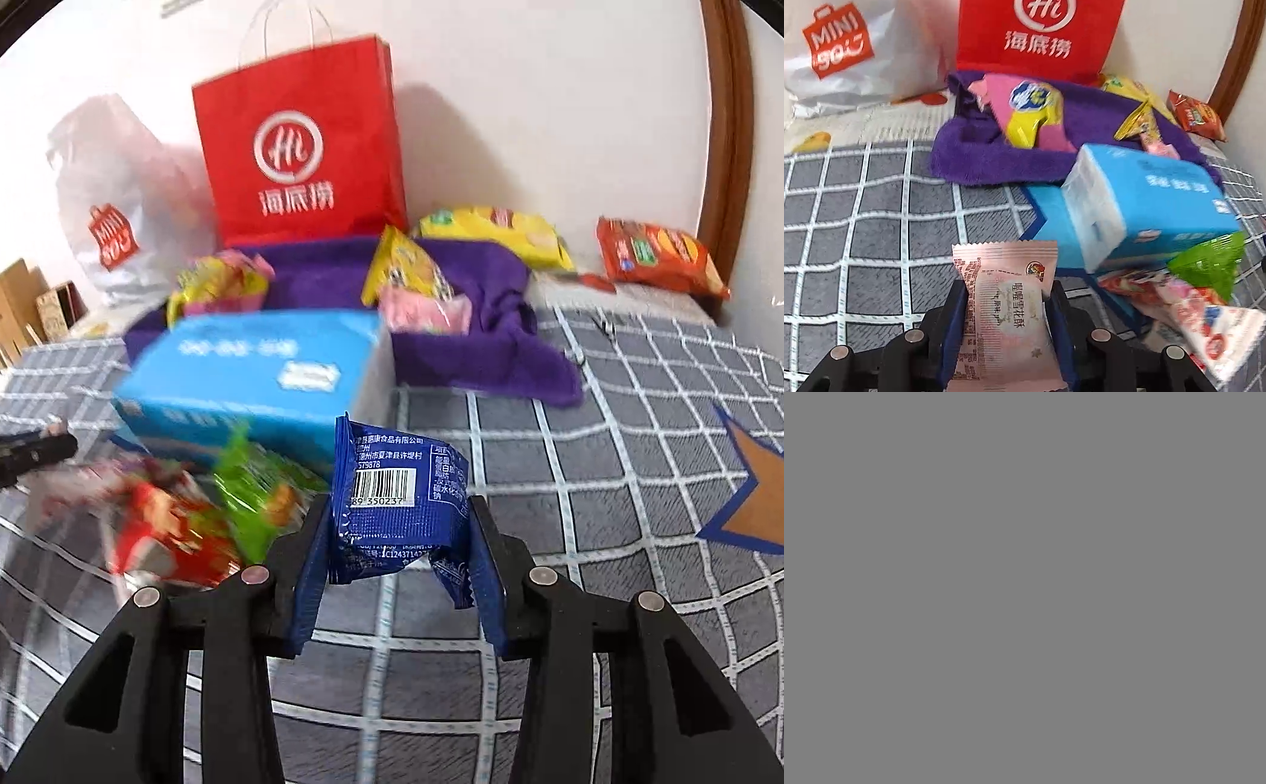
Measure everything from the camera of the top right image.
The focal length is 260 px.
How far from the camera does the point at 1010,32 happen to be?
12.10 inches

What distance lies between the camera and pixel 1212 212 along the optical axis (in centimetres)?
17.4

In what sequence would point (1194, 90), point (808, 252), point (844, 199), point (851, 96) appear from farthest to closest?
point (1194, 90), point (851, 96), point (844, 199), point (808, 252)

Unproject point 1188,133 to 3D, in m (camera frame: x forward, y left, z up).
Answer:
(0.485, -0.372, 0.150)

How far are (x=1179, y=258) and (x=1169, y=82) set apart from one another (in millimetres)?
537

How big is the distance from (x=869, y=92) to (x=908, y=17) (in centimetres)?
11.3

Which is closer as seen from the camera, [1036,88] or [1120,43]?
[1036,88]

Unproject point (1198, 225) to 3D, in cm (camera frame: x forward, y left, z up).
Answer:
(15.9, -13.1, -1.8)

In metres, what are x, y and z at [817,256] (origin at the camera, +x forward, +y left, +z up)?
(0.134, 0.148, -0.040)

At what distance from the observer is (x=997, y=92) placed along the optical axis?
9.03 inches

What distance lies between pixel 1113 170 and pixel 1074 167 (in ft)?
0.14

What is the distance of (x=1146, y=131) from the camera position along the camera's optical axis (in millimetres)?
314

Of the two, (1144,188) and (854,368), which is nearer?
(854,368)

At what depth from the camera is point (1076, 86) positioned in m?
0.37

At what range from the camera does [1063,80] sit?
36.9cm

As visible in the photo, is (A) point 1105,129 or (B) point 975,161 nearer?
(B) point 975,161

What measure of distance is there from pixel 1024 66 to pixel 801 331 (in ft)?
1.31

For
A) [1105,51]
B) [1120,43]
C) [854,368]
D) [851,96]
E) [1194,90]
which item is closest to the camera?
[854,368]

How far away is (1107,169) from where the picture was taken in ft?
0.56

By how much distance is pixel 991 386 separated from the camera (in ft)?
0.27

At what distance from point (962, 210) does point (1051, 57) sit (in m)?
0.28

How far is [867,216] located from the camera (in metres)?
0.17

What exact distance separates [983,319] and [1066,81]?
1.213ft
